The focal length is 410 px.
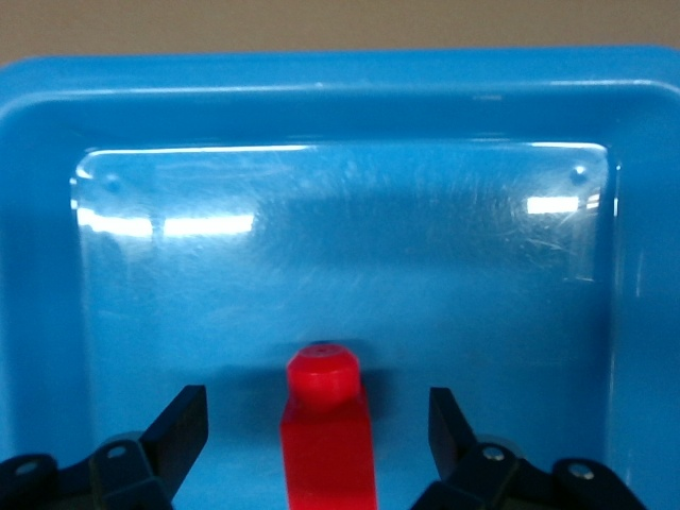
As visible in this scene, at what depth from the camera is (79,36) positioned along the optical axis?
0.157 m

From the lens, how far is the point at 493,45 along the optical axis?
158mm

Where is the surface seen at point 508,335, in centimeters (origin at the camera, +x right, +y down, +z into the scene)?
(6.8, 3.1, 16.8)

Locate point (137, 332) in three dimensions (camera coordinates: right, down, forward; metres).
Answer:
(-0.084, 0.029, 0.167)

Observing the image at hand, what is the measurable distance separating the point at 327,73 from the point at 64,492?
0.135 meters

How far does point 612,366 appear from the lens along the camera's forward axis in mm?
168

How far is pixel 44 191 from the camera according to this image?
149 millimetres

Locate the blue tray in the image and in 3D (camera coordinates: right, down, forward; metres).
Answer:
(43, 265), at (-0.111, 0.002, 0.151)

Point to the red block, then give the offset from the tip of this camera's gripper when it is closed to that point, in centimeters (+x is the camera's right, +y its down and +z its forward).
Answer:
[327, 424], offset (0.5, -0.6, -2.4)

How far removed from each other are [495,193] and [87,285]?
0.548ft

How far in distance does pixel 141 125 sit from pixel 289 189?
57 millimetres

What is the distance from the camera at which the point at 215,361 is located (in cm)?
16.8

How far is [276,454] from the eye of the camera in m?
0.172

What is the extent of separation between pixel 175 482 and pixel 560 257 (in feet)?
0.525

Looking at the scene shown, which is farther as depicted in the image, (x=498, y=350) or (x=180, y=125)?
(x=498, y=350)

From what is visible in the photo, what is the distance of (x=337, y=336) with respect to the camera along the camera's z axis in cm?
16.8

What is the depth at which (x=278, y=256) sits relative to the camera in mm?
164

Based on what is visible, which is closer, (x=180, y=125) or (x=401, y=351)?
(x=180, y=125)
